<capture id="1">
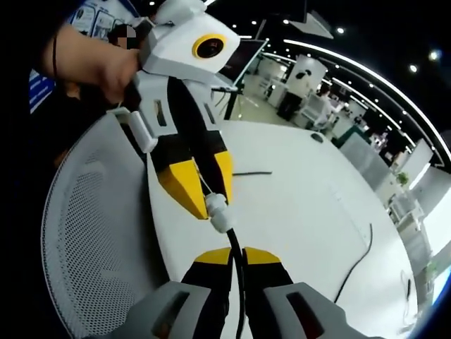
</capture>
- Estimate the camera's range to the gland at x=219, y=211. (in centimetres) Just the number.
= 10.6
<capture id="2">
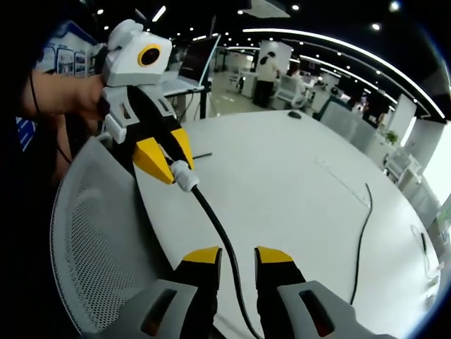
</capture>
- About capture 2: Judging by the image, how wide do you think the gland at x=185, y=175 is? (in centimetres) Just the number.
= 1.7
